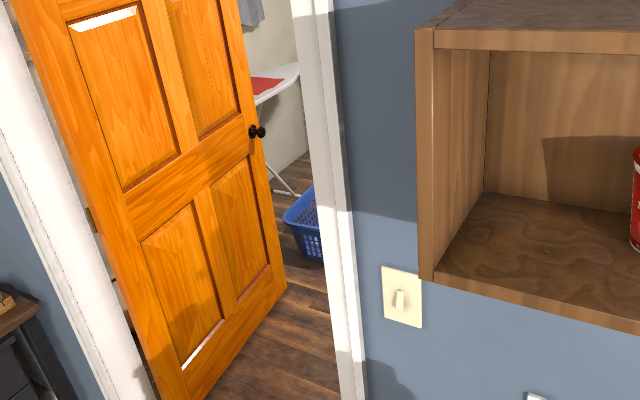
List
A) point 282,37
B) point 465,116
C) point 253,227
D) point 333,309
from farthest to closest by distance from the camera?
point 282,37
point 253,227
point 333,309
point 465,116

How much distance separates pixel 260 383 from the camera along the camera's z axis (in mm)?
2300

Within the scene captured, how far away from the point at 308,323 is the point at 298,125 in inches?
79.88

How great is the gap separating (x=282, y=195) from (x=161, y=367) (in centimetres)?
194.9

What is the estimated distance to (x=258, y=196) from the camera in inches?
96.48

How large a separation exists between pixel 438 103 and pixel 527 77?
0.187 metres

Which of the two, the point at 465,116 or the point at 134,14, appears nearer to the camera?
the point at 465,116

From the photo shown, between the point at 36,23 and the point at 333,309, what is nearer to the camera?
the point at 333,309

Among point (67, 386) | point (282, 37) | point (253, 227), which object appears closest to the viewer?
point (67, 386)

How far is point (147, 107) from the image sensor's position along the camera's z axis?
1.739m

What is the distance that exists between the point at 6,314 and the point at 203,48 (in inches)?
44.83

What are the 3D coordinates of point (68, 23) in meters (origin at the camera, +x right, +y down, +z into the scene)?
(-0.695, -0.487, 1.444)

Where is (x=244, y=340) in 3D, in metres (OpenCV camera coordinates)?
(-0.361, 0.671, 2.497)

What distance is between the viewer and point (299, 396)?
221.7 cm

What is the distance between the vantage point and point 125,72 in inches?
64.38

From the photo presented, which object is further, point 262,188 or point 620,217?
point 262,188

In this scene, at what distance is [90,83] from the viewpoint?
1.529m

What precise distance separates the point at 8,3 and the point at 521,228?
2.256 metres

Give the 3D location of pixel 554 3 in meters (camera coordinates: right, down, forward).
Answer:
(0.217, -0.182, 0.483)

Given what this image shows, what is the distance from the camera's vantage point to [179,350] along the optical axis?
206.5 centimetres

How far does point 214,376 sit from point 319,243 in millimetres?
946

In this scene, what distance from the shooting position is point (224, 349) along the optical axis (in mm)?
2346

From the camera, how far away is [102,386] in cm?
184.7
